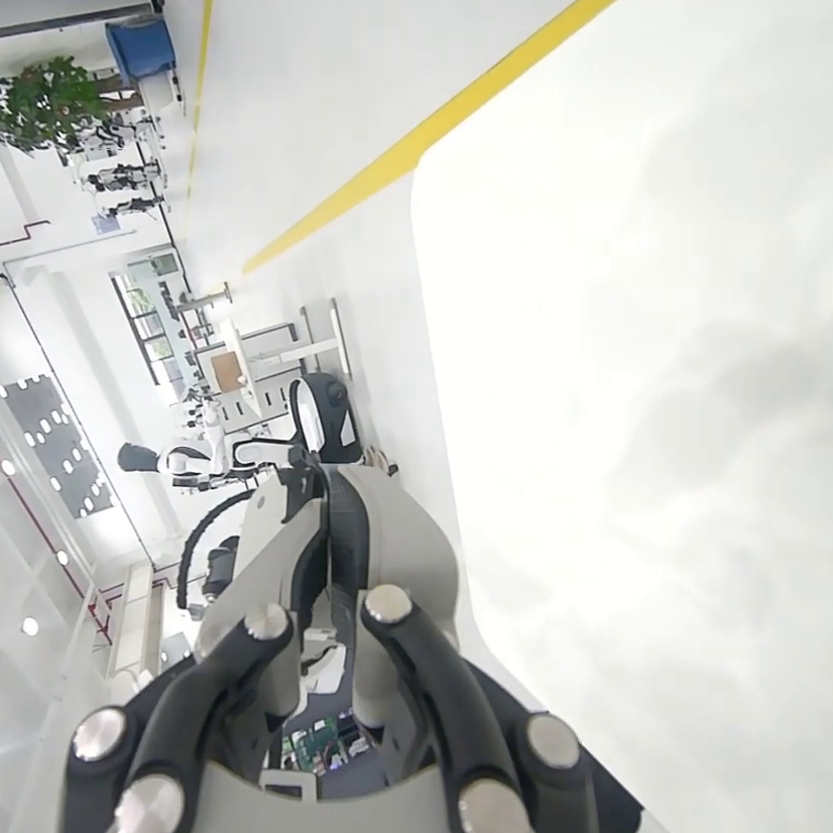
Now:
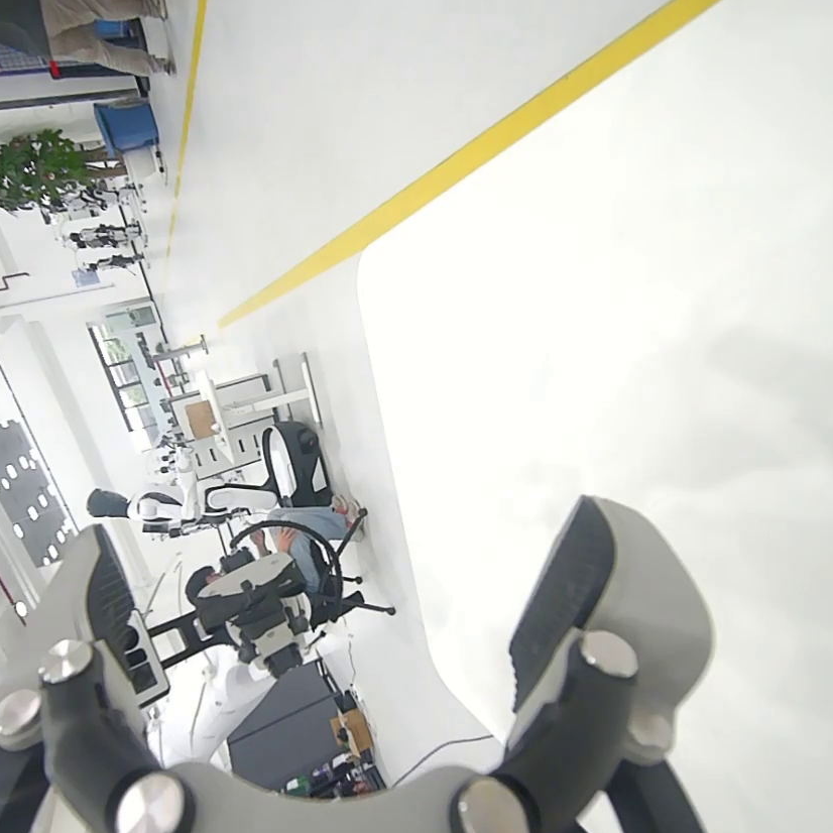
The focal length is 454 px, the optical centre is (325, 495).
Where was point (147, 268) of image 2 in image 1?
[168, 212]
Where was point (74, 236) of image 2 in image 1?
[92, 178]
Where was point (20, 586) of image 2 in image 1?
[60, 536]
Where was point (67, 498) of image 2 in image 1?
[99, 452]
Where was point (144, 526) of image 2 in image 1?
[174, 481]
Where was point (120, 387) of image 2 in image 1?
[145, 340]
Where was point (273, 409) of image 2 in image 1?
[300, 361]
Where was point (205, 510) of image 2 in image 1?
[233, 465]
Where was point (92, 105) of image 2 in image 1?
[103, 25]
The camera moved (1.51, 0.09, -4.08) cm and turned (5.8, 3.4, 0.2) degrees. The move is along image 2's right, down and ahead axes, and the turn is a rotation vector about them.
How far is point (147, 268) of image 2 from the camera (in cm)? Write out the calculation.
In image 1: (168, 212)
Lens distortion: small
Corrected for the turn = (168, 212) rotated by (-5.8, -3.4, -0.2) degrees = (146, 267)
Shift in x = 146 - 147 = -1 px, too small to triangulate
Estimated depth: about 643.2 cm
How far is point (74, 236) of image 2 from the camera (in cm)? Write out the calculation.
In image 1: (92, 178)
Lens distortion: small
Corrected for the turn = (92, 178) rotated by (-5.8, -3.4, -0.2) degrees = (72, 234)
Shift in x = 72 - 74 = -2 px, too small to triangulate
Estimated depth: about 551.5 cm
